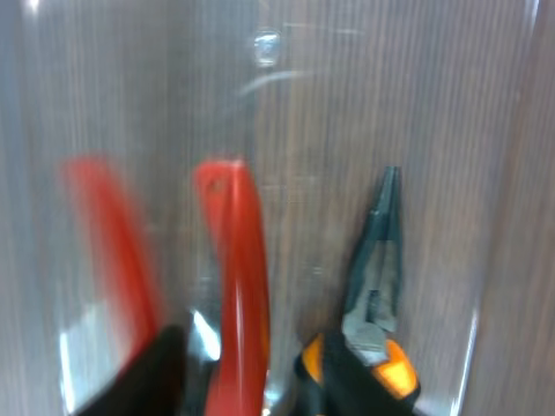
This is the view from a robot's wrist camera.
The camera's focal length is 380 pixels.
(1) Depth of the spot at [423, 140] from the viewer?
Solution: 0.128 metres
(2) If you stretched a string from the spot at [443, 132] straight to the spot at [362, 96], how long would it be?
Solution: 0.030 metres
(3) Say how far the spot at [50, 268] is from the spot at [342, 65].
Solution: 0.129 metres
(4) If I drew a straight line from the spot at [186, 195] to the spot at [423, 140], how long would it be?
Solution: 0.083 metres
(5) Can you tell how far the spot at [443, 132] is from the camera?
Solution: 0.128 metres
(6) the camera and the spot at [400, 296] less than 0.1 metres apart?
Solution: No
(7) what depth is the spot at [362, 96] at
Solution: 0.124 metres
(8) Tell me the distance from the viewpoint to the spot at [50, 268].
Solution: 0.137 metres
